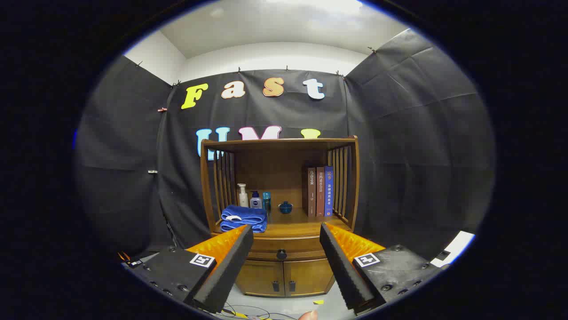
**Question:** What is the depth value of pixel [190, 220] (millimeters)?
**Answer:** approx. 1034 mm

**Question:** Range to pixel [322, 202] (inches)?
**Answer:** approx. 25.2 in

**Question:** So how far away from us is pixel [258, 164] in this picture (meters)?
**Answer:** approx. 0.799 m

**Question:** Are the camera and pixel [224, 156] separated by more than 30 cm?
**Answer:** yes

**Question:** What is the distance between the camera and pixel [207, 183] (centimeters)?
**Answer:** approx. 46.1 cm

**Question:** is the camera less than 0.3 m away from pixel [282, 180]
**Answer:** no

